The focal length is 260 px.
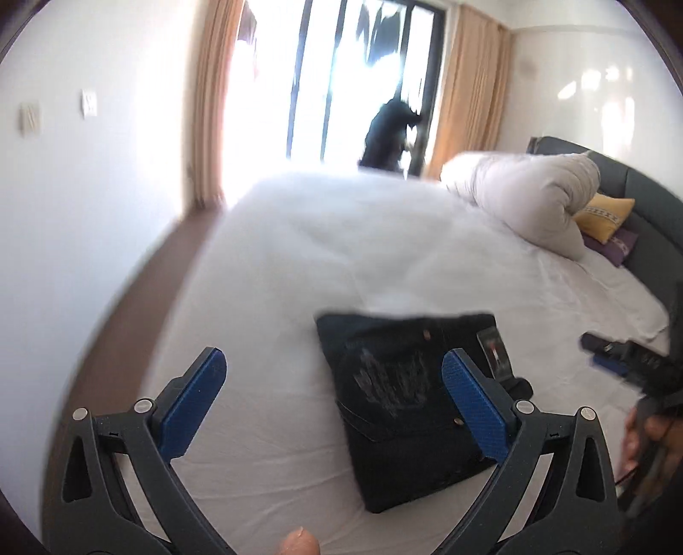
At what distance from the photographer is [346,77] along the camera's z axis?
1985mm

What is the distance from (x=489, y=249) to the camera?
2.621 feet

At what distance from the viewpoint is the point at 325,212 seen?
79.3 cm

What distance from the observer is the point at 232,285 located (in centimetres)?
45.6

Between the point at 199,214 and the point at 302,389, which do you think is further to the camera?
the point at 199,214

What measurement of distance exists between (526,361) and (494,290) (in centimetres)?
24.7

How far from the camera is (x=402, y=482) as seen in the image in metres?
0.179

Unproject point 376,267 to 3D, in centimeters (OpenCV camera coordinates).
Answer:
(9.3, -2.7, 57.7)

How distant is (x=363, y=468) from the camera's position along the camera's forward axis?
187 millimetres

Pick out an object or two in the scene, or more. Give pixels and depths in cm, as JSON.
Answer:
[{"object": "bed", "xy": [299, 265], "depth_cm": 53.8}]

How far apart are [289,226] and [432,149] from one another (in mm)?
2433

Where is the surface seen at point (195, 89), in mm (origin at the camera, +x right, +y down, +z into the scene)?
(-1032, -1419, 1382)

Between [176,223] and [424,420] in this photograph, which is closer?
[424,420]

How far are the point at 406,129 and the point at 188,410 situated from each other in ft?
7.774

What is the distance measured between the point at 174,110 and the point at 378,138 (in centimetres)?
155.6

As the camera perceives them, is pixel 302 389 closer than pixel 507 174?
Yes

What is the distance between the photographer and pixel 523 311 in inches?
20.67

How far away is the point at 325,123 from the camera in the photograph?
7.356 feet
